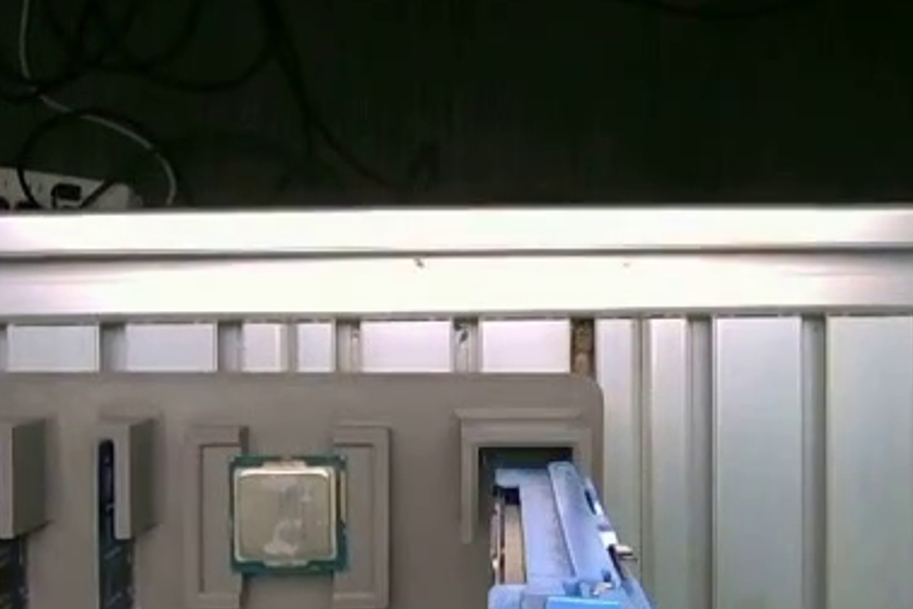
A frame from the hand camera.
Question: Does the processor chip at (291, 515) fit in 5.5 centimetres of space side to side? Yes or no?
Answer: yes

